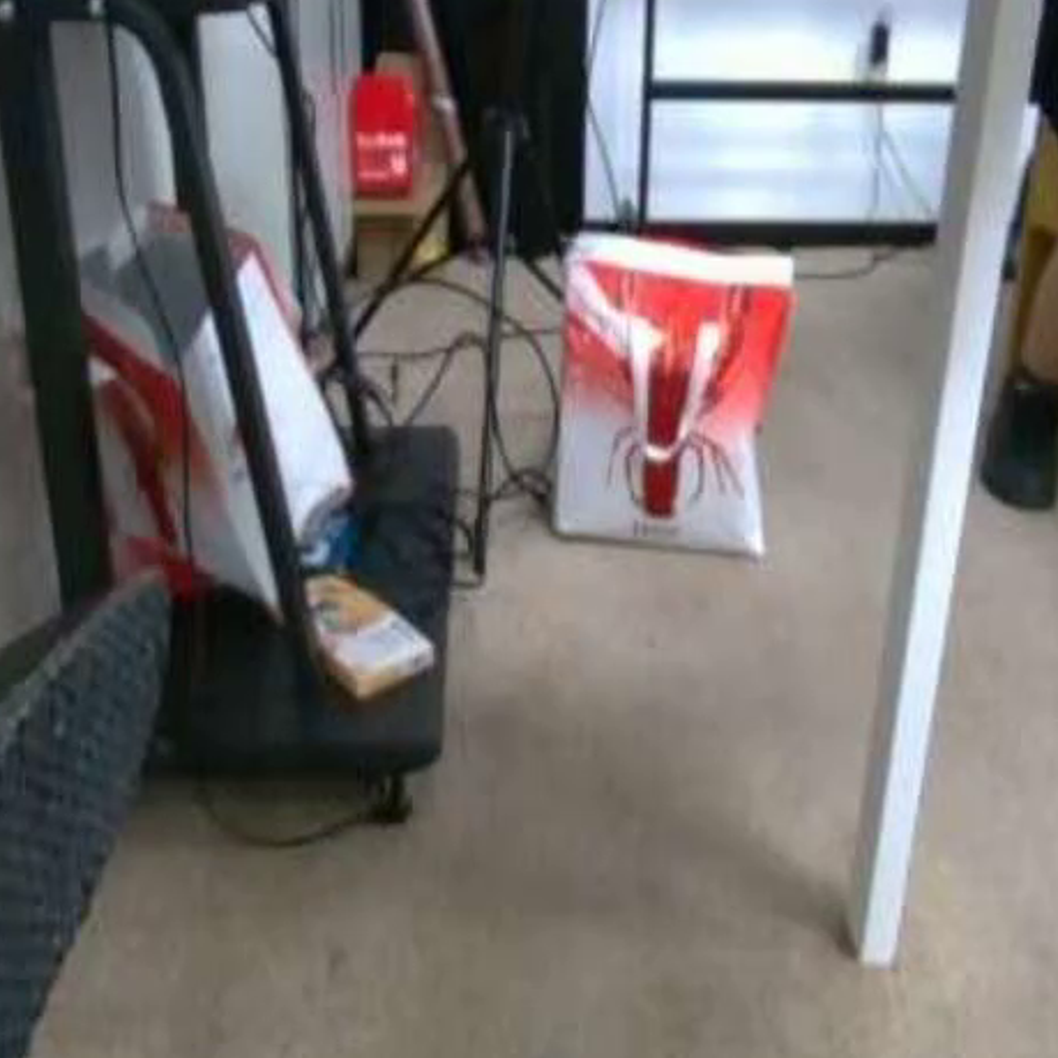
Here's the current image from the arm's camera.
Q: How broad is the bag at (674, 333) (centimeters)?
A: 26.2 centimeters
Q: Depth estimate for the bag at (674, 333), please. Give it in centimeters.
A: 145.6 centimeters
